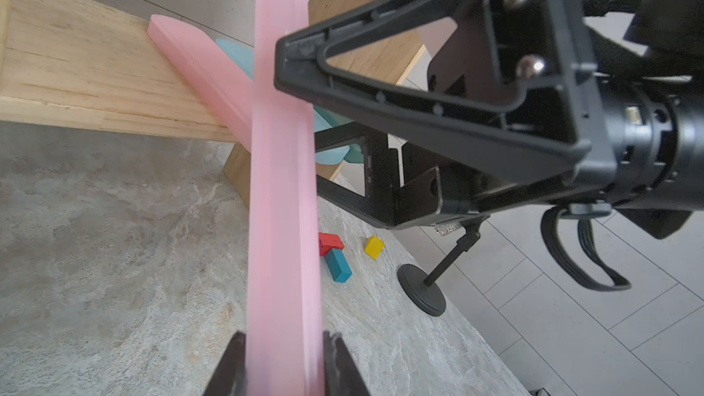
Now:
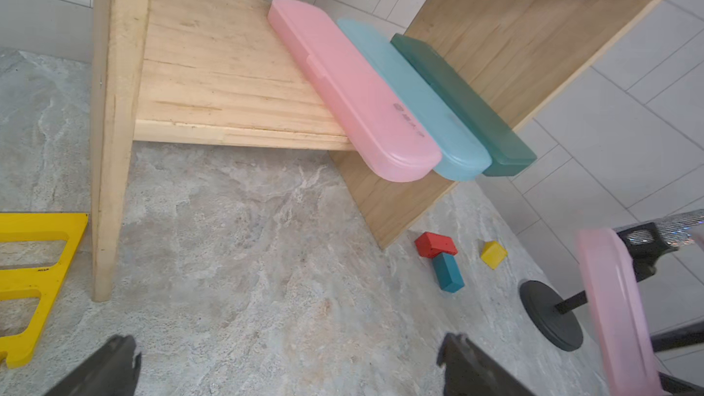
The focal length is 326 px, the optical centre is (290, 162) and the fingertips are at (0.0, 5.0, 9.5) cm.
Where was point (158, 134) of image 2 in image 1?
[27, 115]
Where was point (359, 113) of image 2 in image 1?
[232, 103]
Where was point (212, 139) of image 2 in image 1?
[89, 123]
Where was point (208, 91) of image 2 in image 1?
[83, 81]
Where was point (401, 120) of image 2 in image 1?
[271, 108]
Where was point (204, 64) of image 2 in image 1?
[79, 60]
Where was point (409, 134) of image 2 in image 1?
[278, 118]
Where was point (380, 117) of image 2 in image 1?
[251, 106]
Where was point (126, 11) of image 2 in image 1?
out of view
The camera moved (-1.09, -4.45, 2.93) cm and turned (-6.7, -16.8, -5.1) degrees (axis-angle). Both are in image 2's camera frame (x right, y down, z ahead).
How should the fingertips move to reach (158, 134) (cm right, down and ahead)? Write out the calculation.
Same point in image 1: (27, 115)
Lens distortion: small
Without the rotation = (27, 115) rotated by (6.7, 16.8, 5.1) degrees = (159, 70)
Shift in y = 70 − 134 = -64 px
Pixels from centre = 70 − 162 = -92 px
Depth = (focal length × move down − pixels from centre × move ahead) ÷ shift = (326 × (-4.45) − (-92) × 2.93) ÷ (-64) = (-1450.7 − (-269.56)) ÷ (-64) = -1181.14 ÷ (-64) = 18.5 cm
Right of the camera = (x − centre x) × depth ÷ focal length = (158 − 290) × 18.5 ÷ 326 = -7.5 cm
Down from the camera = (y − centre y) × depth ÷ focal length = (134 − 162) × 18.5 ÷ 326 = -1.6 cm
From the fingertips = (right, down, depth) − fingertips = (-7.5, -1.6, 18.5) − (0.0, 5.0, 9.5) = (-7.5, -6.6, 9.0) cm
Between the fingers? no
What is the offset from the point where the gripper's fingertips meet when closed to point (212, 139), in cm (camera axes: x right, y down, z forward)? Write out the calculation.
Same point in image 1: (89, 123)
Lens distortion: small
Without the rotation = (89, 123) rotated by (6.7, 16.8, 5.1) degrees = (206, 78)
Shift in y = 78 − 139 = -61 px
Pixels from centre = 78 − 162 = -84 px
Depth = (focal length × move down − pixels from centre × move ahead) ÷ shift = (326 × (-4.45) − (-84) × 2.93) ÷ (-61) = (-1450.7 − (-246.12)) ÷ (-61) = -1204.58 ÷ (-61) = 19.7 cm
Right of the camera = (x − centre x) × depth ÷ focal length = (212 − 290) × 19.7 ÷ 326 = -4.7 cm
Down from the camera = (y − centre y) × depth ÷ focal length = (139 − 162) × 19.7 ÷ 326 = -1.4 cm
From the fingertips = (right, down, depth) − fingertips = (-4.7, -1.4, 19.7) − (0.0, 5.0, 9.5) = (-4.7, -6.4, 10.2) cm
Between the fingers? no
